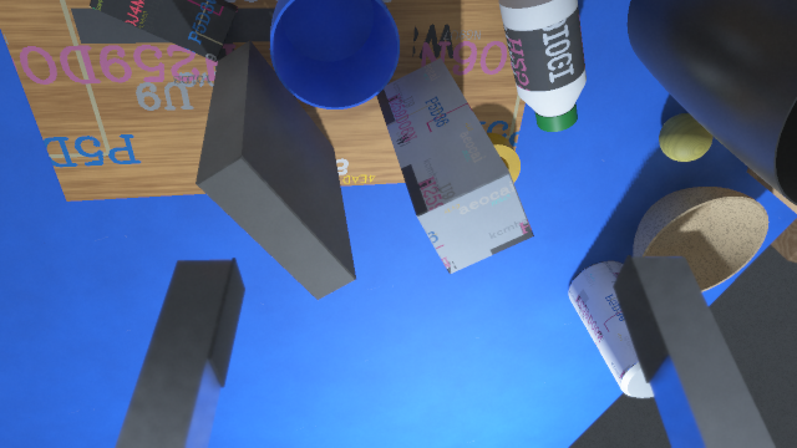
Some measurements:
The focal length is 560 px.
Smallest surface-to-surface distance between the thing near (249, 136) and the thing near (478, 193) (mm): 48
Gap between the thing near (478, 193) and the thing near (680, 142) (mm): 168
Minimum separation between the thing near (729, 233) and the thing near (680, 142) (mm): 36
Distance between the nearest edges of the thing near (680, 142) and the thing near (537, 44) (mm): 91
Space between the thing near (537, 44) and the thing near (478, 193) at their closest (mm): 40
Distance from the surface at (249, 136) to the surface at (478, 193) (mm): 120
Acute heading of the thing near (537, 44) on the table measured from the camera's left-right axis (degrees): 71
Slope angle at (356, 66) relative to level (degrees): 81
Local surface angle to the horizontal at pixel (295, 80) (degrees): 87
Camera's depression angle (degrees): 50
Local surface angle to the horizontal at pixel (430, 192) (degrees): 90
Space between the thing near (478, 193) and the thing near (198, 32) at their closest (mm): 107
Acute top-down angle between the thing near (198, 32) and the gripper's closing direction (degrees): 31
